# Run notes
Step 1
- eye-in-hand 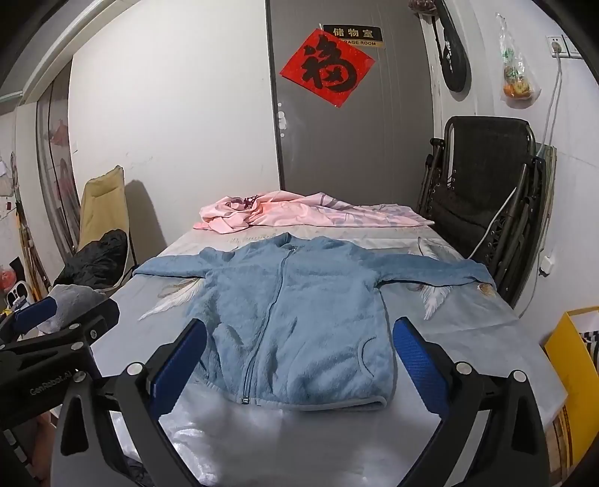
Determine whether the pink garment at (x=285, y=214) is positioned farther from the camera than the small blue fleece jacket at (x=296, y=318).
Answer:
yes
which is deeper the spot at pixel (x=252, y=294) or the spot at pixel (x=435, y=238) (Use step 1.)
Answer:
the spot at pixel (x=435, y=238)
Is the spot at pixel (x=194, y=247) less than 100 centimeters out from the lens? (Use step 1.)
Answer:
yes
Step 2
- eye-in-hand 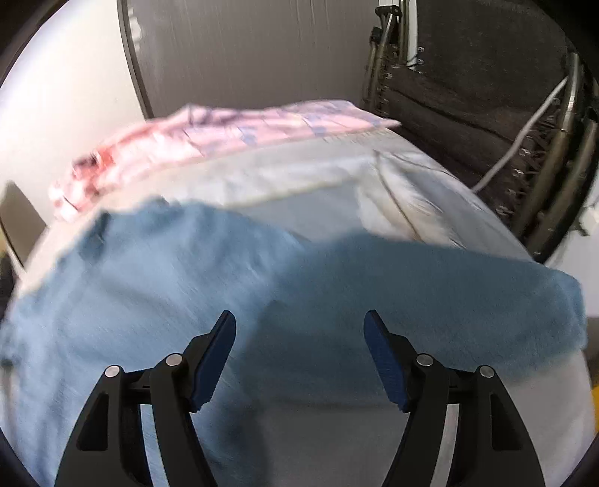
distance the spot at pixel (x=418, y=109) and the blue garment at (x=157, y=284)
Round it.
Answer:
57 centimeters
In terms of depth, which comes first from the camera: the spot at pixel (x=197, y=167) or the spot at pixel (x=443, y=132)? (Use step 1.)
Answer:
the spot at pixel (x=443, y=132)
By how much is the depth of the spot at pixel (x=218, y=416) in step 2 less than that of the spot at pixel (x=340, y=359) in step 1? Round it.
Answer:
20 centimeters
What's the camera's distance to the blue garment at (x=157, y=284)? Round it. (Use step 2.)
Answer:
18 centimeters
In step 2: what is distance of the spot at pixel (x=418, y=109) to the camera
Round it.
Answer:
39 centimeters
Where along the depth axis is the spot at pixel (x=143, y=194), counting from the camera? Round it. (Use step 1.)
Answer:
111 centimeters
